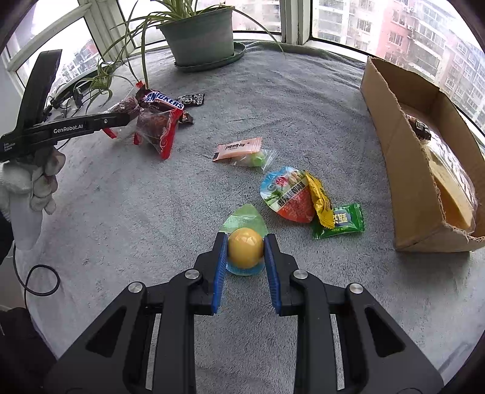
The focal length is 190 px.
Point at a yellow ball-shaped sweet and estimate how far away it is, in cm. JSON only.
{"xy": [245, 245], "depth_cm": 11.3}
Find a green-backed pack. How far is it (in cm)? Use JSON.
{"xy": [347, 218], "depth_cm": 13.1}
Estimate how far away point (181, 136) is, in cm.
20.5
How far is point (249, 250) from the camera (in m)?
0.112
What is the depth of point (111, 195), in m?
0.177
